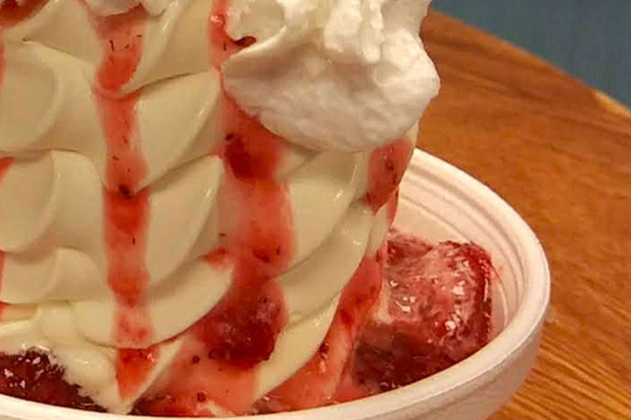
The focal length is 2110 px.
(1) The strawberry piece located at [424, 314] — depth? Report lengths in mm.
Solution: 326 millimeters
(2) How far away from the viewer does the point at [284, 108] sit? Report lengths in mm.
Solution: 305 millimeters
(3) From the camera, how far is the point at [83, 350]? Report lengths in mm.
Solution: 313 millimeters
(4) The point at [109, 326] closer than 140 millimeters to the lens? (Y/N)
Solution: N
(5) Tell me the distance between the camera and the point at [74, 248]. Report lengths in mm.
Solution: 316 millimeters
